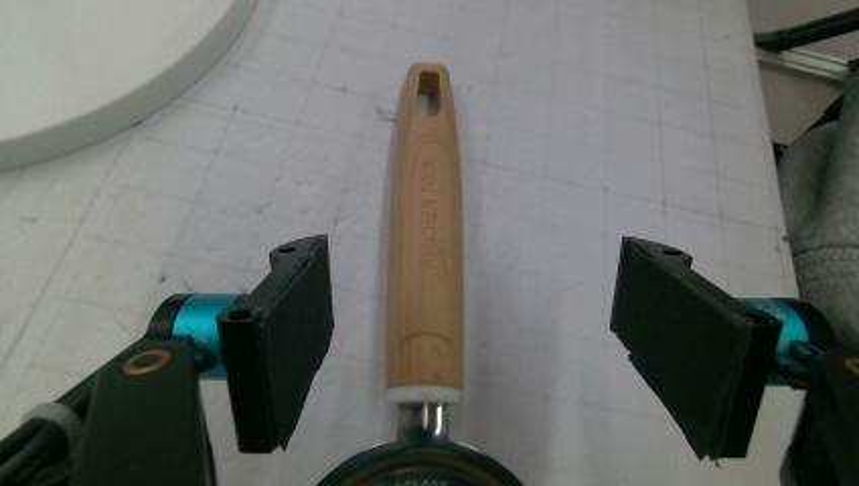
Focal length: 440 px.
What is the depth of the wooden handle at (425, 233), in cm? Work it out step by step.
True size ≈ 2.2 cm
Edge pixels: (389, 233), (460, 233)
Apparent size = 460 − 389 = 71 px
Depth = focal length × true size ÷ apparent size = 440 × 2.2 ÷ 71 = 13.6 cm
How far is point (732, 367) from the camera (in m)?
0.067
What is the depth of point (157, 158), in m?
0.151
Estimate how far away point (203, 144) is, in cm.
15.5
